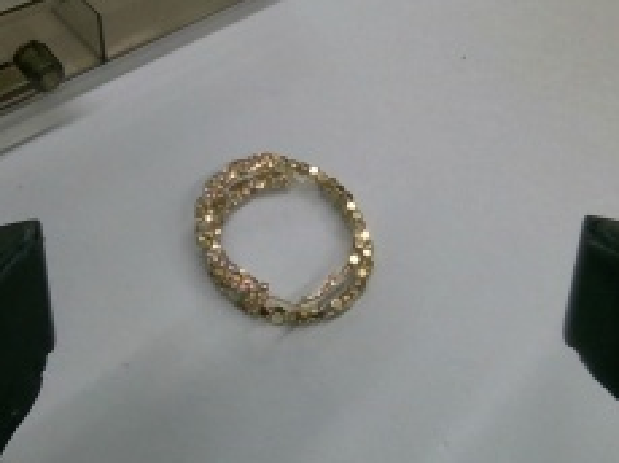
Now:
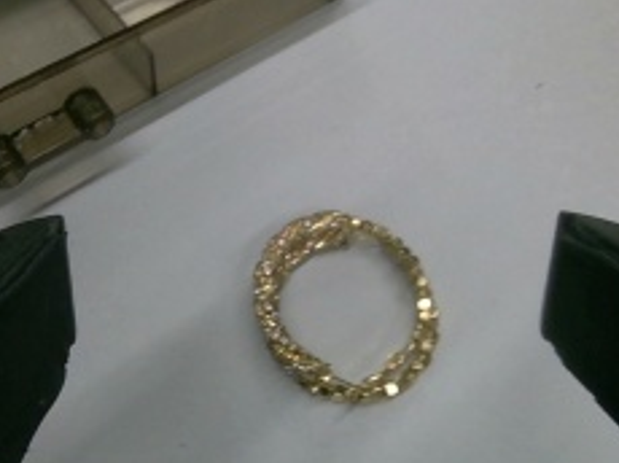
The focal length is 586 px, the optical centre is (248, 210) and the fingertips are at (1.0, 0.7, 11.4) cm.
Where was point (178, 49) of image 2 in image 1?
[125, 16]
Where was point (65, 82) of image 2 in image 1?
[14, 34]
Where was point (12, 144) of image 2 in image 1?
out of view
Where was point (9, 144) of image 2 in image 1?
out of view
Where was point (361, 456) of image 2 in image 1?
[301, 371]
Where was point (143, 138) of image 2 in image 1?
[92, 98]
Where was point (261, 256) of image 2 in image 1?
[202, 191]
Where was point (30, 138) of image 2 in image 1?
out of view
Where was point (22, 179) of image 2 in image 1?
out of view
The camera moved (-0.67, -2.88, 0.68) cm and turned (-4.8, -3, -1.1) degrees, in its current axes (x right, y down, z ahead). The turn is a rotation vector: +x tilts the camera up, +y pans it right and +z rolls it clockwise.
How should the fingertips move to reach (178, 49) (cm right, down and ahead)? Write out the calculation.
Match in image 1: (125, 16)
Lens distortion: small
Without the rotation = (125, 16) rotated by (4.8, 3, 1.1) degrees = (158, -40)
Disparity in y = -40 - 49 = -89 px
Pixels from centre = -40 - 210 = -250 px
Depth = (focal length × move down - pixels from centre × move ahead) / disparity = (586 × (-2.88) - (-250) × 0.68) / (-89) = (-1687.68 - (-170)) / (-89) = -1517.68 / (-89) = 17.1 cm
Right of the camera = (x - centre x) × depth / focal length = (178 - 248) × 17.1 / 586 = -2.0 cm
Down from the camera = (y - centre y) × depth / focal length = (49 - 210) × 17.1 / 586 = -4.7 cm
From the fingertips = (right, down, depth) - fingertips = (-2.0, -4.7, 17.1) - (1.0, 0.7, 11.4) = (-3.0, -5.4, 5.7) cm
Between the fingers? no
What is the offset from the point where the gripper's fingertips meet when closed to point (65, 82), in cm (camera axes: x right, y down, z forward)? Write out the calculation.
Match in image 1: (14, 34)
Lens distortion: small
Without the rotation = (14, 34) rotated by (4.8, 3, 1.1) degrees = (47, -21)
Disparity in y = -21 - 82 = -103 px
Pixels from centre = -21 - 210 = -231 px
Depth = (focal length × move down - pixels from centre × move ahead) / disparity = (586 × (-2.88) - (-231) × 0.68) / (-103) = (-1687.68 - (-157.08)) / (-103) = -1530.6 / (-103) = 14.9 cm
Right of the camera = (x - centre x) × depth / focal length = (65 - 248) × 14.9 / 586 = -4.7 cm
Down from the camera = (y - centre y) × depth / focal length = (82 - 210) × 14.9 / 586 = -3.3 cm
From the fingertips = (right, down, depth) - fingertips = (-4.7, -3.3, 14.9) - (1.0, 0.7, 11.4) = (-5.7, -4.0, 3.5) cm
Between the fingers? no
